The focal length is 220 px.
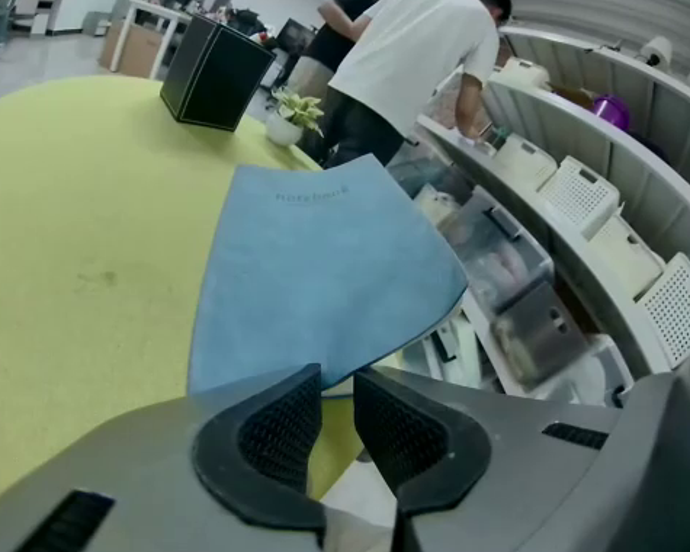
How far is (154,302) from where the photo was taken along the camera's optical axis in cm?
9.1

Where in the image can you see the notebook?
(314, 266)

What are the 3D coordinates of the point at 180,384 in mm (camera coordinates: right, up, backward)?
(-74, -51, -81)

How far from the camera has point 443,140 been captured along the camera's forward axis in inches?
39.02

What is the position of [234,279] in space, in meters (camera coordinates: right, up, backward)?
(-0.072, -0.003, -0.134)

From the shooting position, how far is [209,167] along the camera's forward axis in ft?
0.571

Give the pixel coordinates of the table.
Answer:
(38,252)

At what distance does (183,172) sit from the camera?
0.149m

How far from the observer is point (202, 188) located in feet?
0.510

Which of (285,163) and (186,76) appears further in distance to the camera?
(285,163)

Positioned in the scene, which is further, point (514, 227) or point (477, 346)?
point (477, 346)

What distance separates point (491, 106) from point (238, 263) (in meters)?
1.737

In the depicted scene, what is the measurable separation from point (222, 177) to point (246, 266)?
0.355ft

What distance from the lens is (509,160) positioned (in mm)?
708

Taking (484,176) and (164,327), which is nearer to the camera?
(164,327)

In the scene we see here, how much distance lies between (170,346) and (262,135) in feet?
1.092

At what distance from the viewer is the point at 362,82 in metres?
0.602

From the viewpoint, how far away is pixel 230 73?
166 millimetres

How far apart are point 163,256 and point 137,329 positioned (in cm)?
4.7
